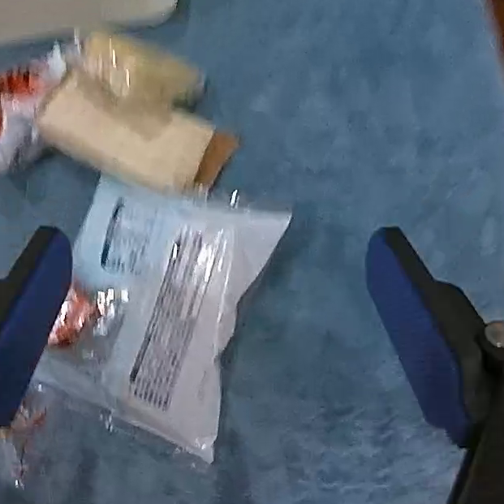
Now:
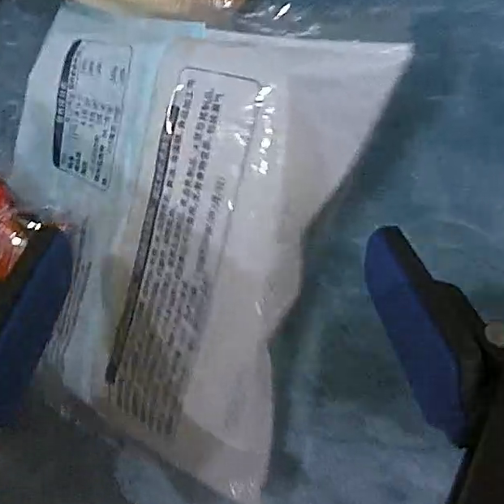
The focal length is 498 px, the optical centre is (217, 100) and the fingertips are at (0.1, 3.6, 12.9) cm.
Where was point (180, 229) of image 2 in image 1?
[179, 298]
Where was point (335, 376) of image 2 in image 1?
[252, 383]
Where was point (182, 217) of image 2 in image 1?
[180, 292]
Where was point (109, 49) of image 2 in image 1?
[142, 207]
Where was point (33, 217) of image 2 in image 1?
[91, 291]
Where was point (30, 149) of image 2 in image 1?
[84, 254]
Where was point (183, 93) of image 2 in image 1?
[184, 232]
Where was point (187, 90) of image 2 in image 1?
[186, 230]
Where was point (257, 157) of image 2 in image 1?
[219, 263]
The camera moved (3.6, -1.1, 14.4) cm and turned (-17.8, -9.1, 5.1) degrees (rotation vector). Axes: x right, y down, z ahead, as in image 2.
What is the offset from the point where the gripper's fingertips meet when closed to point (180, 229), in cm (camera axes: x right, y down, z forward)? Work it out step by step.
In image 1: (179, 298)
Lens distortion: too large to triangulate
Depth ≈ 12.2 cm
Right of the camera = (x - centre x) * depth / focal length = (180 - 217) * 12.2 / 498 = -0.9 cm
Down from the camera = (y - centre y) * depth / focal length = (229 - 100) * 12.2 / 498 = 3.2 cm
Offset = (right, down, depth) - fingertips = (-0.9, 3.2, 12.2) - (0.1, 3.6, 12.9) = (-1.0, -0.4, -0.7) cm
Would closing now pinch that exact spot? yes
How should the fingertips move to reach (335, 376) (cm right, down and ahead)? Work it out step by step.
In image 1: (252, 383)
Lens distortion: too large to triangulate
Depth ≈ 13.1 cm
Right of the camera ≈ 3.6 cm
Down from the camera ≈ 8.4 cm
Offset = (right, down, depth) - fingertips = (3.6, 8.4, 13.1) - (0.1, 3.6, 12.9) = (3.5, 4.8, 0.2) cm
Would closing now pinch that exact spot? no
